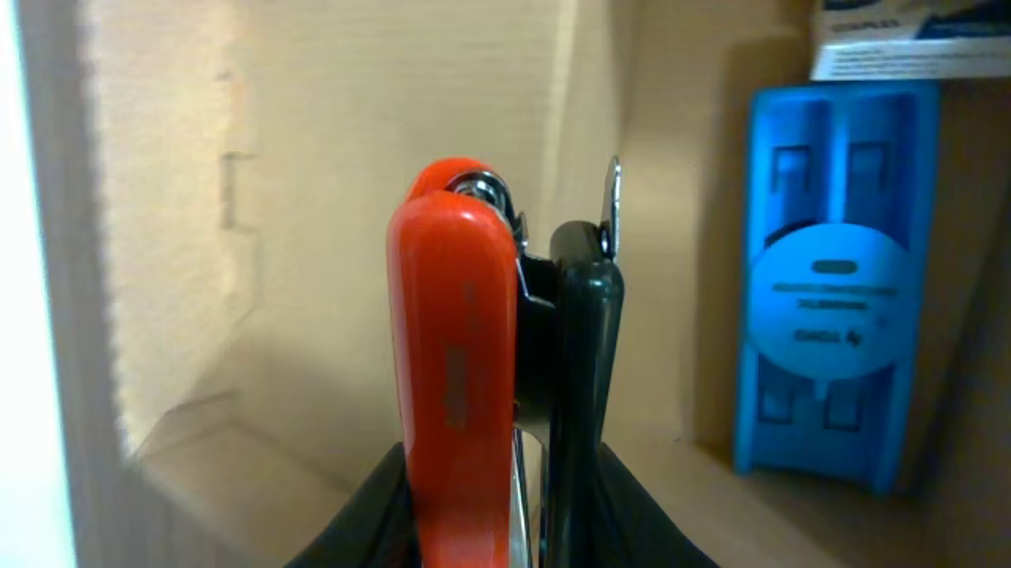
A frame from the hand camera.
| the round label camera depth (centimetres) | 17 |
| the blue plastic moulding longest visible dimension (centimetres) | 14 |
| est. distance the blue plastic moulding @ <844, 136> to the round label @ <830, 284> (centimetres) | 5 |
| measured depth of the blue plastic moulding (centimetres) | 17 |
